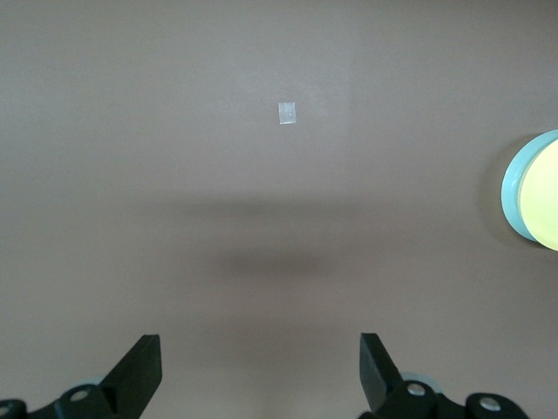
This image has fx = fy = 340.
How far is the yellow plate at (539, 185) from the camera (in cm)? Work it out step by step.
True size ≈ 13.0 cm
Opposite edges: (538, 154), (538, 241)
Size in pixels = 241 − 154 = 87 px
Distance = focal length × true size / size in pixels = 340 × 13.0 / 87 = 50.8 cm
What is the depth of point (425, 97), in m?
0.494
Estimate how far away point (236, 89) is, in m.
0.490
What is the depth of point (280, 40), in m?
0.475
